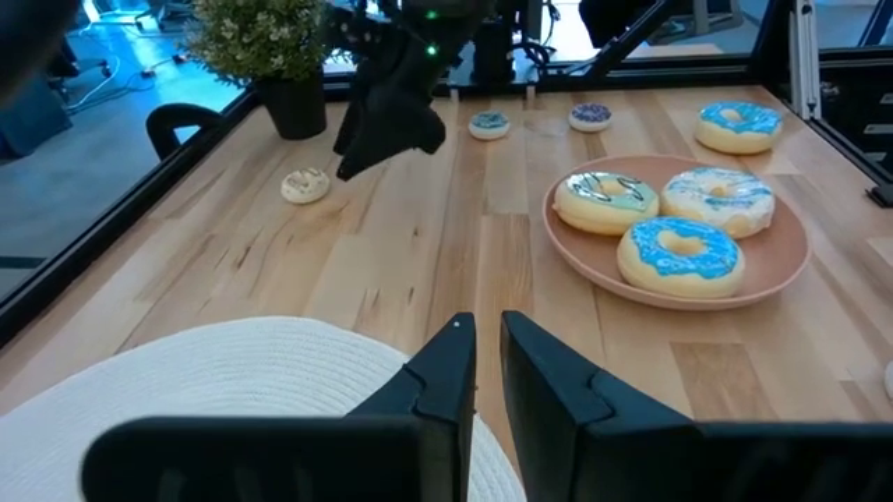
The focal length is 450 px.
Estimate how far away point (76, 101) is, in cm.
328.8
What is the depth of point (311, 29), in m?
0.480
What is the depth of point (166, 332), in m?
0.338
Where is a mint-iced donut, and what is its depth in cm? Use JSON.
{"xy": [740, 126], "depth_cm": 44.6}
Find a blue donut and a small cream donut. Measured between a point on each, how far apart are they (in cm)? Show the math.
Blue donut: pixel (712, 264), depth: about 29.4 cm
Small cream donut: pixel (603, 200), depth: about 35.4 cm
Gap across the image: about 7.1 cm
Depth gap = 35.4 - 29.4 = 6.0 cm
Straight-line distance = sqrt(gap across the image^2 + depth gap^2) = sqrt(7.1^2 + 6.0^2) = 9.3 cm
